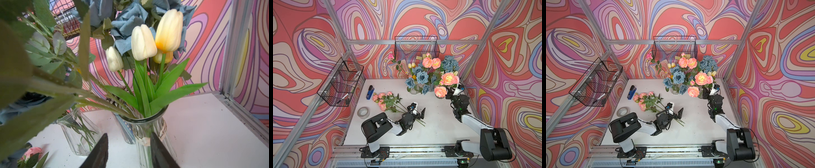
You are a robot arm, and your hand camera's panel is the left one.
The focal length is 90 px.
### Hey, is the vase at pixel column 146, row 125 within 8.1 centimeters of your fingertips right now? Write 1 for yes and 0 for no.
1

